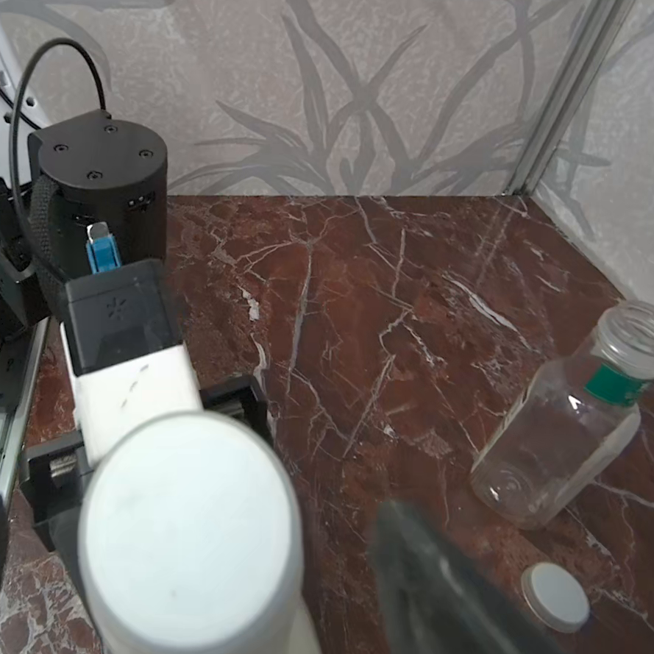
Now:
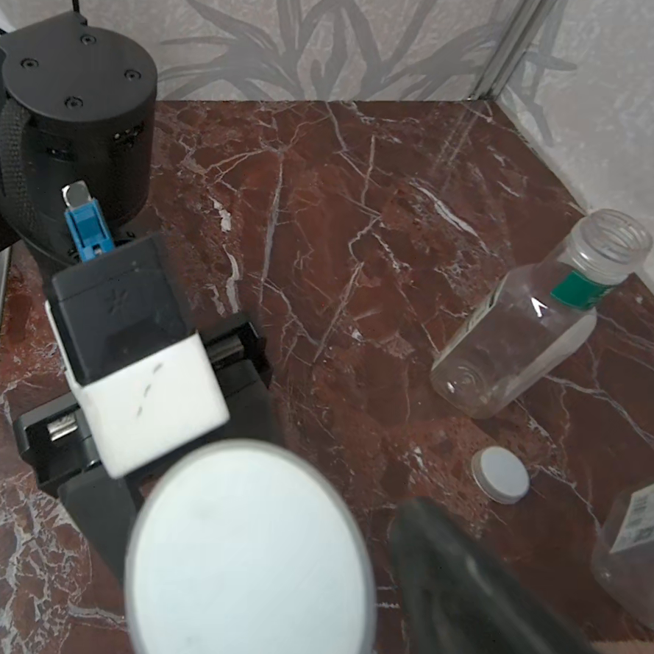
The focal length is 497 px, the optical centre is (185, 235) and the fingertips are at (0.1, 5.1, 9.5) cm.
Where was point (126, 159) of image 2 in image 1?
[141, 225]
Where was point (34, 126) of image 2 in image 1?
[61, 195]
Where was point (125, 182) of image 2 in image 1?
[139, 247]
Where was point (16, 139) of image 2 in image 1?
[45, 205]
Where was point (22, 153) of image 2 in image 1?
[49, 217]
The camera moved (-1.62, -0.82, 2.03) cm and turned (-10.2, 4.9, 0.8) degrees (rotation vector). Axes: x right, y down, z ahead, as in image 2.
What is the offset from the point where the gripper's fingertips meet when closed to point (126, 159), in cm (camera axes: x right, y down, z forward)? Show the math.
Same point in image 1: (141, 225)
Lens distortion: small
Corrected for the turn = (141, 225) rotated by (10.2, -4.9, -0.8) degrees = (96, 135)
Shift in x = 96 - 126 = -30 px
Pixels from centre = 96 - 185 = -89 px
Depth = (focal length * move right - pixels from centre * move ahead) / shift = (497 * (-1.62) - (-89) * 2.03) / (-30) = (-805.14 - (-180.67)) / (-30) = -624.47 / (-30) = 20.8 cm
Right of the camera ≈ -2.4 cm
Down from the camera ≈ -3.0 cm
From the fingertips = (right, down, depth) - fingertips = (-2.4, -3.0, 20.8) - (0.1, 5.1, 9.5) = (-2.5, -8.1, 11.3) cm
Between the fingers? no
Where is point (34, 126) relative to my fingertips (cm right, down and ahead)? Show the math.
Same point in image 1: (61, 195)
Lens distortion: small
Corrected for the turn = (61, 195) rotated by (10.2, -4.9, -0.8) degrees = (9, 104)
Shift in x = 9 - 34 = -25 px
Pixels from centre = 9 - 185 = -176 px
Depth = (focal length * move right - pixels from centre * move ahead) / shift = (497 * (-1.62) - (-176) * 2.03) / (-25) = (-805.14 - (-357.28)) / (-25) = -447.86 / (-25) = 17.9 cm
Right of the camera ≈ -5.4 cm
Down from the camera ≈ -3.6 cm
From the fingertips = (right, down, depth) - fingertips = (-5.4, -3.6, 17.9) - (0.1, 5.1, 9.5) = (-5.5, -8.7, 8.4) cm
Between the fingers? no
